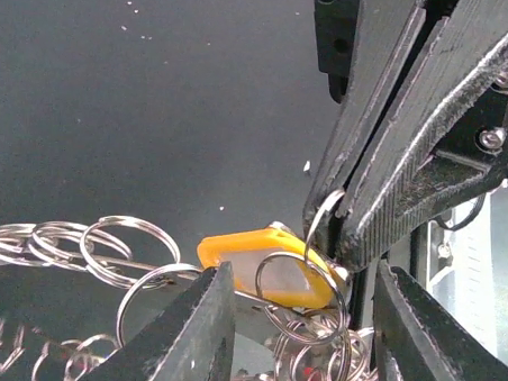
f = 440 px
[INFO] the yellow tag seen at (255,255) L/R: left
[INFO] depth of the yellow tag seen at (255,255): 10 centimeters
